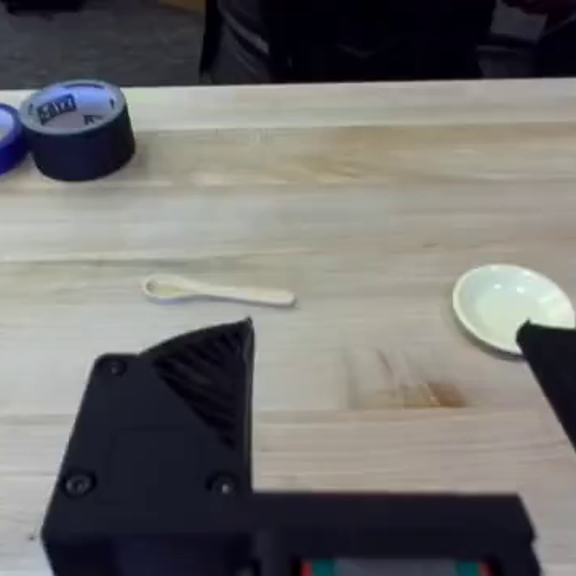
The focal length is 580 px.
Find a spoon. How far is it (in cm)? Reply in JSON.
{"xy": [167, 288], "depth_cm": 42.7}
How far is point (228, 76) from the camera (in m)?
1.500
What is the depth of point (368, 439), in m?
0.345
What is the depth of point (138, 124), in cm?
58.5
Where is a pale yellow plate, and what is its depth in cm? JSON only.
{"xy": [504, 295], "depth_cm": 41.3}
